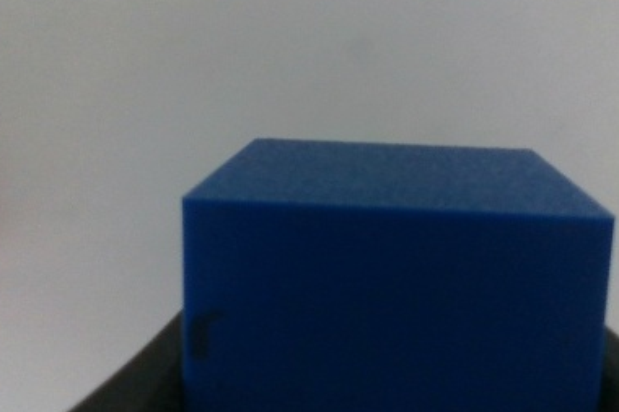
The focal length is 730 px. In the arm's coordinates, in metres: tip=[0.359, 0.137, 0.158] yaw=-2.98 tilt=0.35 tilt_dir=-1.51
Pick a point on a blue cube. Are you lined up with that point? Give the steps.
Blue cube: at (388, 311)
Where the gripper would land: (375, 366)
Gap right in the image ≈ 0.000 m
Gap up in the image ≈ 0.013 m
Image right, in the arm's axes = (cos(yaw), sin(yaw)) = (cos(-2.98), sin(-2.98)) = (-0.987, -0.161)
Image up, in the arm's axes = (-sin(yaw), cos(yaw)) = (0.161, -0.987)
Move = gap right * image right + gap up * image up = 0.000 * (-0.987, -0.161) + 0.013 * (0.161, -0.987) = (0.002, -0.013) m
Target = tip + move = (0.359, 0.137) + (0.002, -0.013) = (0.361, 0.124) m
Length of the move = sqrt(0.002^2 + (-0.013)^2) = 0.013 m
Lined up (within 0.02 m)? 0.013 < 0.02, so yes
